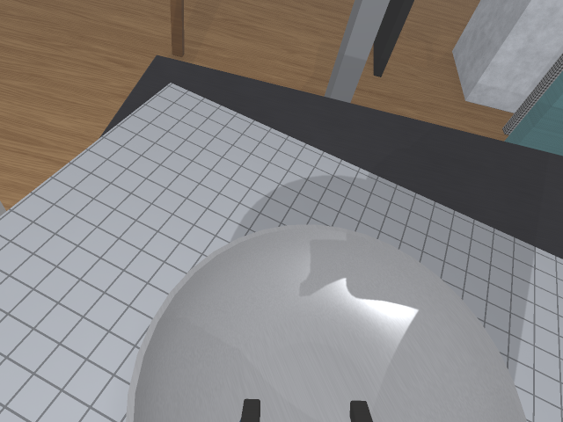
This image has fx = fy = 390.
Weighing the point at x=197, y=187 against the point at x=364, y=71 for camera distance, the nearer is the point at x=197, y=187.
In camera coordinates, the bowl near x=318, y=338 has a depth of 0.248 metres.
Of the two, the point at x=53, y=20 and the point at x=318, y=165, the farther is the point at x=53, y=20.
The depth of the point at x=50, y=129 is 1.573 metres.
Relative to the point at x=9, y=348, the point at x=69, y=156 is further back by 1.292 metres.
